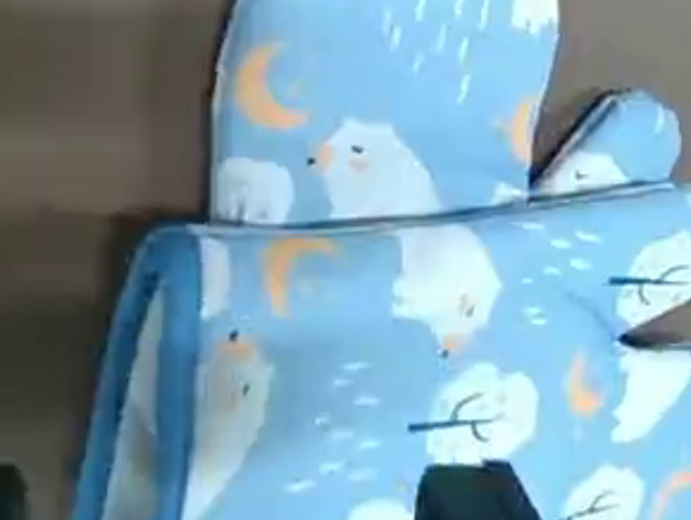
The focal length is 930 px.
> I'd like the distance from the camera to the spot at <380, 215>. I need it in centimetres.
27.3
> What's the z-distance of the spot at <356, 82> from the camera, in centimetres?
25.1
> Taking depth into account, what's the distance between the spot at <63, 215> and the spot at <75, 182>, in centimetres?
1.0
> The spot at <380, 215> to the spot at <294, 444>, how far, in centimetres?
7.1
